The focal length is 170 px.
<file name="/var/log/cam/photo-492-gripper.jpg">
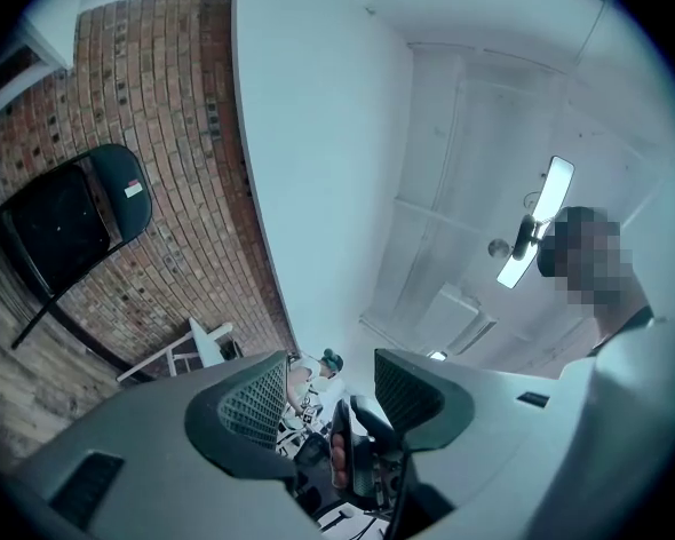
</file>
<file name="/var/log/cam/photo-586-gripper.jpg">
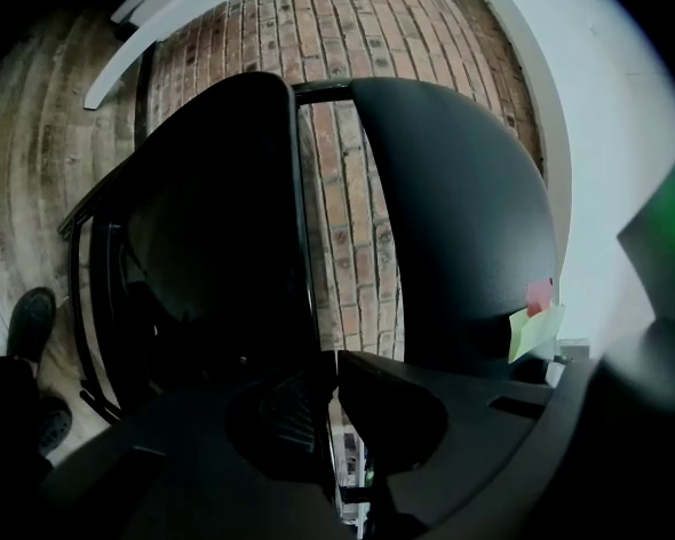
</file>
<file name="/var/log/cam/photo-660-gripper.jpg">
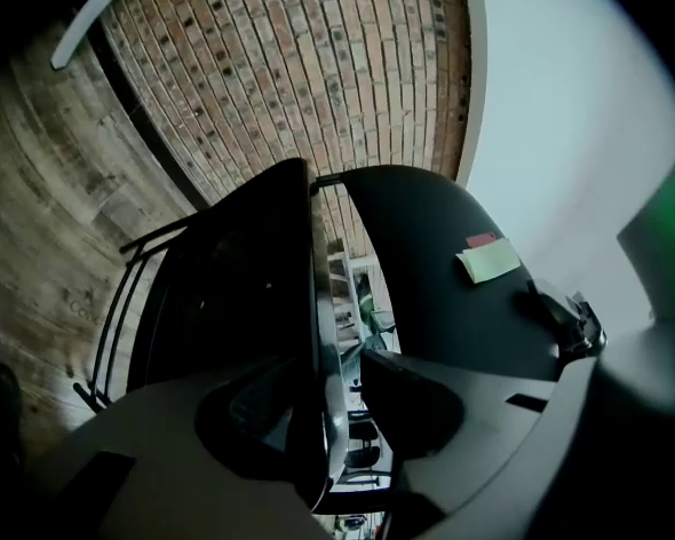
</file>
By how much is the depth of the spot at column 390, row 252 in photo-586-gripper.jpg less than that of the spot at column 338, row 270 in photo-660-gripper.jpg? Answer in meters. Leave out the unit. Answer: 0.64
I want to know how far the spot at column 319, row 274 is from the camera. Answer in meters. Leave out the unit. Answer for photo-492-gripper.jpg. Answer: 1.57
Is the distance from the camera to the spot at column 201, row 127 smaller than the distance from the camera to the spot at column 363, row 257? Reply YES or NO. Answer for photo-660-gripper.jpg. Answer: YES
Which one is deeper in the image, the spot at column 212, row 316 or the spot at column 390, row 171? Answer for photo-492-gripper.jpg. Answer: spot at column 390, row 171
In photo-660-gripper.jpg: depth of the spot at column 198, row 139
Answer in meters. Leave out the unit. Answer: 0.48
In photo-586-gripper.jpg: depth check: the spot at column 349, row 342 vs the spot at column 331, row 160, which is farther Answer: spot at column 349, row 342
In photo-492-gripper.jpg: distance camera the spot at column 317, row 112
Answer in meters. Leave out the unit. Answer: 0.78
